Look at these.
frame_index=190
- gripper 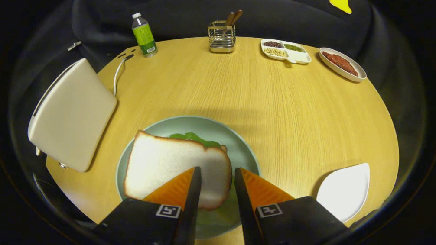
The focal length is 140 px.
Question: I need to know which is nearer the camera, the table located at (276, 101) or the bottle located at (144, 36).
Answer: the table

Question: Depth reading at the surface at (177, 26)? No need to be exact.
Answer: 49 cm

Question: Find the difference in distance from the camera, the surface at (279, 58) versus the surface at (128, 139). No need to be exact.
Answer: 10 cm

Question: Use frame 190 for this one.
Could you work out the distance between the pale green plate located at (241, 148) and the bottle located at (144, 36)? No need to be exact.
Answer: 53 cm

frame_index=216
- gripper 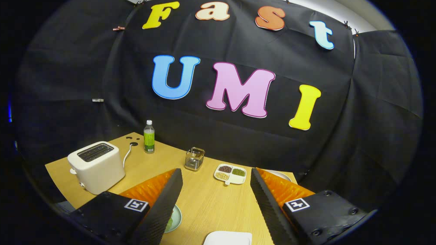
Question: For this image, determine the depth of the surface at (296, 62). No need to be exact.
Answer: 67 cm

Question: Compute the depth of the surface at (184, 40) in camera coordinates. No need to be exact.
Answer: 76 cm

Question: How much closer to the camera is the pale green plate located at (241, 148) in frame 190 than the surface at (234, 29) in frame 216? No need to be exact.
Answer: 50 cm

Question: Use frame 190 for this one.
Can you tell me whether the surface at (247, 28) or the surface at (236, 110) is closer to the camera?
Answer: the surface at (236, 110)

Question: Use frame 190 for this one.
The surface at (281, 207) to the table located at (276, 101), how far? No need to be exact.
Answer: 23 cm

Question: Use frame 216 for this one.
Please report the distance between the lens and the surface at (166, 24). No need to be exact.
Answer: 74 cm

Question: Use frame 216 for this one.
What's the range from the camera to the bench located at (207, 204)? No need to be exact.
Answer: 45 cm

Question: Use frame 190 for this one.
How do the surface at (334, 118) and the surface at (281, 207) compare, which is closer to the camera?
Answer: the surface at (281, 207)

